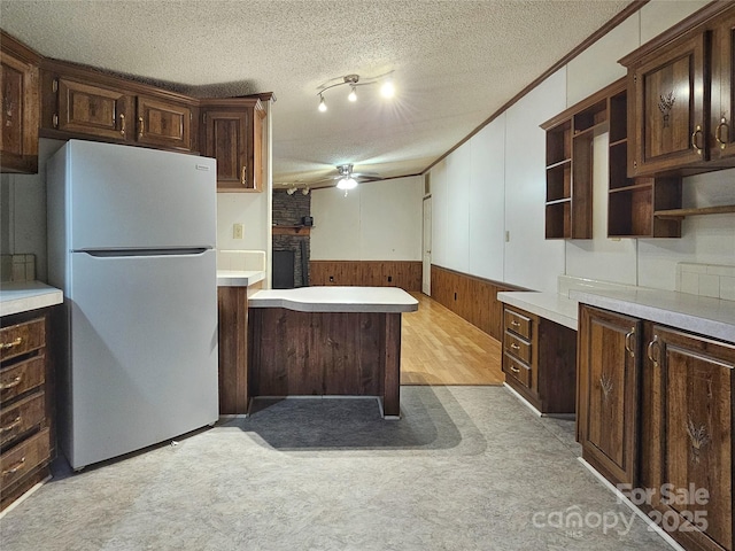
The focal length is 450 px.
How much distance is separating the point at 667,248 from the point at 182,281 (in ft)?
9.00

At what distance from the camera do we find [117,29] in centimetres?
246

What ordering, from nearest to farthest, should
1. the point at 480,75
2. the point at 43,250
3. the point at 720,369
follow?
the point at 720,369, the point at 43,250, the point at 480,75

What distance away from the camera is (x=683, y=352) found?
62.0 inches

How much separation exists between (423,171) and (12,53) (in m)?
8.21

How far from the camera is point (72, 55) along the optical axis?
2713 millimetres

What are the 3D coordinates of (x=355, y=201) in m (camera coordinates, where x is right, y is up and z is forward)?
(-0.28, 1.72, 10.41)

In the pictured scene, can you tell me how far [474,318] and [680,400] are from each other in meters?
4.51

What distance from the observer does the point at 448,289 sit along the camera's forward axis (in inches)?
301

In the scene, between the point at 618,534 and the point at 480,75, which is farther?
the point at 480,75

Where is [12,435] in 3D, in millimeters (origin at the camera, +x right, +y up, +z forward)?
(-1519, -685, 1921)

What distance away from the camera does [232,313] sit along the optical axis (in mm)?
2916

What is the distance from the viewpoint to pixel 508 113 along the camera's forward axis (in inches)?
191

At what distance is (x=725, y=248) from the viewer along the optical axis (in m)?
2.16

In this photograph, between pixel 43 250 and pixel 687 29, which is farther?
pixel 43 250

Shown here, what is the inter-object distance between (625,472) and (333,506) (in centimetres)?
125

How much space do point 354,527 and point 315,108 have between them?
3.70 m

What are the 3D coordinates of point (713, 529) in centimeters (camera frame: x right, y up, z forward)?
(112, -82, 146)

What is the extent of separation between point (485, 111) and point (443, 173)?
2.86m

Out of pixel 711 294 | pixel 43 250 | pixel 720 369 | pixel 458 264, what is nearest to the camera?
pixel 720 369

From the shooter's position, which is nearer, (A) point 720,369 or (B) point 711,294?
(A) point 720,369

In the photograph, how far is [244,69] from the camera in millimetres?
3156

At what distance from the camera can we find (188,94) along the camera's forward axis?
11.6 ft
